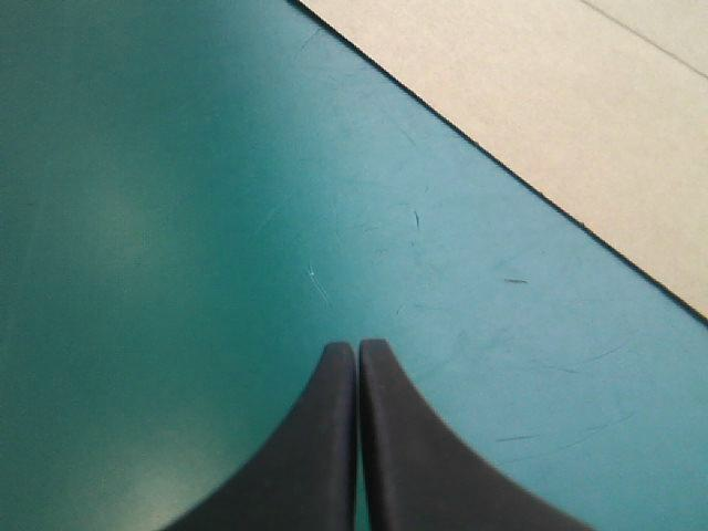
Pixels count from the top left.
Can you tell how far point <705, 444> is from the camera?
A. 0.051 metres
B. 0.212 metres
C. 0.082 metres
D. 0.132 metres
B
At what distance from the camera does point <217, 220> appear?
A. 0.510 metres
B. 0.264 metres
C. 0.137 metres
B
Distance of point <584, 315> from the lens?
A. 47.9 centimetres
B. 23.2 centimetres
B
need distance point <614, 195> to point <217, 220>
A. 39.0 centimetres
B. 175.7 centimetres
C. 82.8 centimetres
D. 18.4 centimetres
D
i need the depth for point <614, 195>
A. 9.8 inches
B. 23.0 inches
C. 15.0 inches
A
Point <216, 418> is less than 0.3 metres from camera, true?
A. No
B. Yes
B
